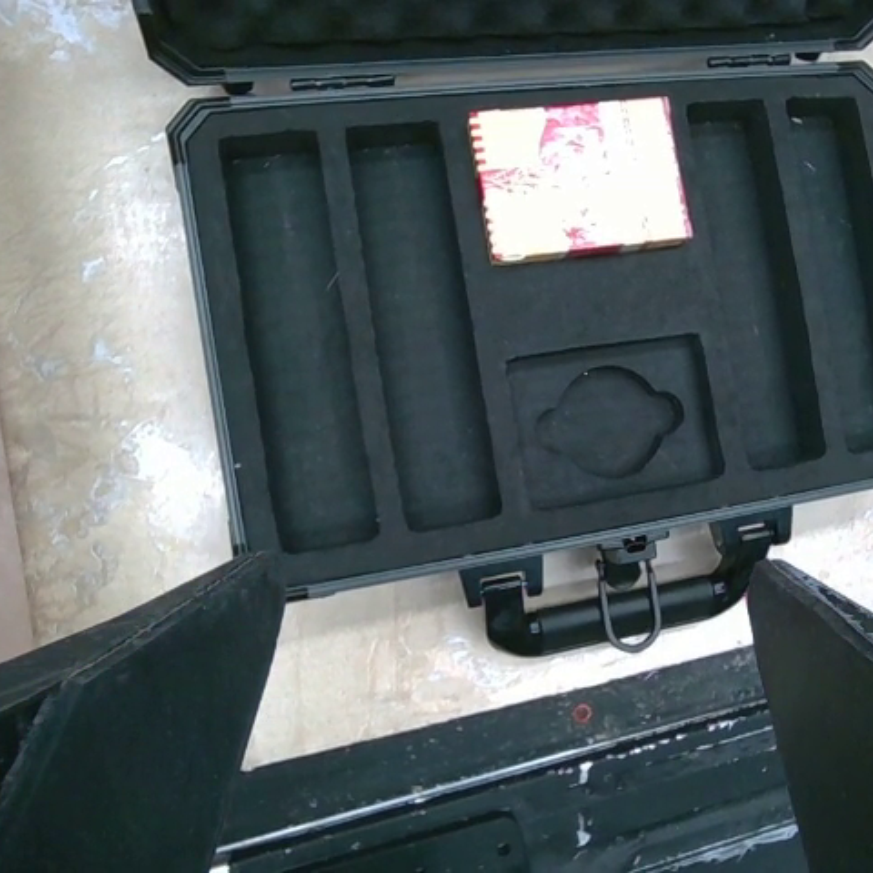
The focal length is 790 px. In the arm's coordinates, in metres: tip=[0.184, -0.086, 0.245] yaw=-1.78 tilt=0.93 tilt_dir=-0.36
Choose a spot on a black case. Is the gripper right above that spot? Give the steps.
Black case: pixel (397, 350)
Going straight down, the gripper lands at: (446, 529)
Gap right in the picture ≈ -0.022 m
Gap up in the picture ≈ 0.078 m
Picture right, in the arm's axes = (cos(yaw), sin(yaw)) = (cos(-1.78), sin(-1.78)) = (-0.208, -0.978)
Picture up, in the arm's axes = (-sin(yaw), cos(yaw)) = (0.978, -0.208)
Move = gap right · picture right + gap up · picture up = -0.022 · (-0.208, -0.978) + 0.078 · (0.978, -0.208) = (0.081, 0.005) m
New position = tip + move = (0.184, -0.086) + (0.081, 0.005) = (0.265, -0.081) m
Distance to move = √(0.081² + 0.005²) = 0.081 m
Lined up (within 0.02 m)? 0.081 ≥ 0.02, so no
